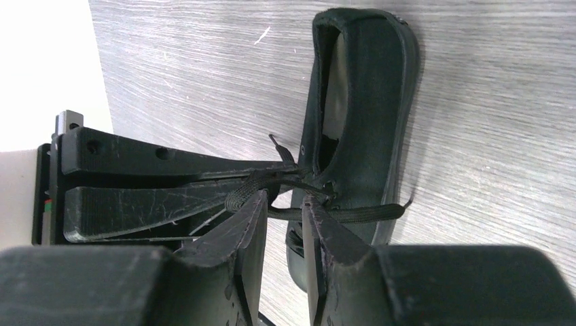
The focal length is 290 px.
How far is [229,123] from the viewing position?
348 millimetres

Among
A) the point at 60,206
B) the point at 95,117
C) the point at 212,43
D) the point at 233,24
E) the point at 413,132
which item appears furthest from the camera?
the point at 95,117

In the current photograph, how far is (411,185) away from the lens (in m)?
0.226

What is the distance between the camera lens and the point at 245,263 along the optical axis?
0.083 meters

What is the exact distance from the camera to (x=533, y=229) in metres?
0.182

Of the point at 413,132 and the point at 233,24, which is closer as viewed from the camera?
the point at 413,132

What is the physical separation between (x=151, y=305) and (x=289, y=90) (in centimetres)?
25.6

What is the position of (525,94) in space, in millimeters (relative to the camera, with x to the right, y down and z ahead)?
(134, -40, 166)

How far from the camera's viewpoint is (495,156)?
0.603ft

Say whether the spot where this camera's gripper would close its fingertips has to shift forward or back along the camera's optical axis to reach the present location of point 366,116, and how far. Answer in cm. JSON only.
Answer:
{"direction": "forward", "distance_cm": 3.2}

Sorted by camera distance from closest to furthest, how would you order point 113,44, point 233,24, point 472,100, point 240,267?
point 240,267 → point 472,100 → point 233,24 → point 113,44

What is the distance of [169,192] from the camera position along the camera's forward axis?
15.3 centimetres

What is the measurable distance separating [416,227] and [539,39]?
0.473ft

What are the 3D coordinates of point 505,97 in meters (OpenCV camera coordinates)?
(0.127, -0.039, 0.172)

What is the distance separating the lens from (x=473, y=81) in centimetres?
17.9

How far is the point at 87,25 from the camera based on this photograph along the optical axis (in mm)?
532

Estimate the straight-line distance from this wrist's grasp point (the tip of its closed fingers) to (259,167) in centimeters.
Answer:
3.4

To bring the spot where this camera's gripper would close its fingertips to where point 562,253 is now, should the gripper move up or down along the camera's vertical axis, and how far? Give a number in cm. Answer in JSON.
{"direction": "down", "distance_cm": 3.7}

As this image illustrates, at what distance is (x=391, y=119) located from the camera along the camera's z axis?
0.614 feet

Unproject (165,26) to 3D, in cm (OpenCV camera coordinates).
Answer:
(-16.0, -17.7, 37.5)

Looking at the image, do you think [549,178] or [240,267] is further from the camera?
[549,178]

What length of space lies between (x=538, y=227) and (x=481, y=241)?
0.035 metres

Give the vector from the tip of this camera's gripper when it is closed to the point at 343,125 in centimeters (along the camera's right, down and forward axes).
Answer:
(3.8, -4.2, 4.4)

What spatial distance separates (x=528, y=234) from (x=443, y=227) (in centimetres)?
5.0

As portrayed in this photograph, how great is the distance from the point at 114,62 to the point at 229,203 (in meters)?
0.474

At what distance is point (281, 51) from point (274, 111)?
57mm

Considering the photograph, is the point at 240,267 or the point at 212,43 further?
the point at 212,43
